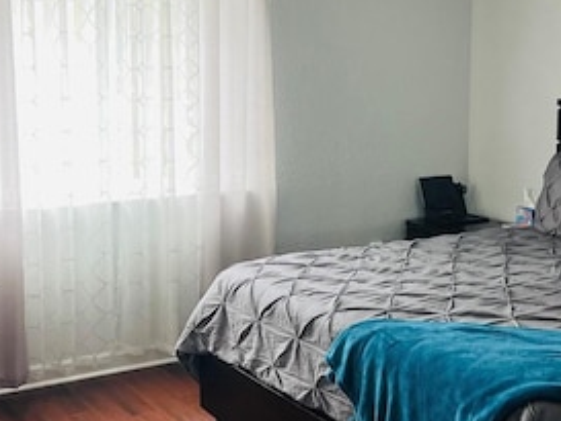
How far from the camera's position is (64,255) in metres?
4.47

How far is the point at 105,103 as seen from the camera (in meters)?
4.47

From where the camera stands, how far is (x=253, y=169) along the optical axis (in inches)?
196

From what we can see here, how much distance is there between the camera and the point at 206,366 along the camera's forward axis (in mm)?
4065

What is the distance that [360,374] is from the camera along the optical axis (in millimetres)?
3117

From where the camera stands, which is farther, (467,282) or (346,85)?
(346,85)

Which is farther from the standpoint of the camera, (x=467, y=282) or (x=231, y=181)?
(x=231, y=181)

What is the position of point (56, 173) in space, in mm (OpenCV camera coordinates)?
(-1004, -166, 4429)

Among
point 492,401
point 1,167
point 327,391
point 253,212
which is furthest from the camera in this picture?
point 253,212

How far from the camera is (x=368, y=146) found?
17.8ft

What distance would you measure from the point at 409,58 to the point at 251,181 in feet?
3.93

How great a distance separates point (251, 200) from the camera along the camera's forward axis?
5010 millimetres

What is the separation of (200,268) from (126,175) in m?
0.61

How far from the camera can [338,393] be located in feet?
10.7

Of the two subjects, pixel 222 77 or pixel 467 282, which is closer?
pixel 467 282

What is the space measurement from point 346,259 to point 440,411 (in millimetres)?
1383

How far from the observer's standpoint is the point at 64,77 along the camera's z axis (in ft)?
14.3

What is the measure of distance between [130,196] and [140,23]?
797 mm

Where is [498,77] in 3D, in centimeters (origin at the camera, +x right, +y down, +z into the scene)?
(118, -73, 553)

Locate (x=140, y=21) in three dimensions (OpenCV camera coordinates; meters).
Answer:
(-0.64, -0.86, 4.51)

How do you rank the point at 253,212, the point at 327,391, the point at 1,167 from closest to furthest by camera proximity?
the point at 327,391 → the point at 1,167 → the point at 253,212

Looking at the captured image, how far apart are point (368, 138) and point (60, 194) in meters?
1.79

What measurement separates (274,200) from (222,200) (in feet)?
0.92
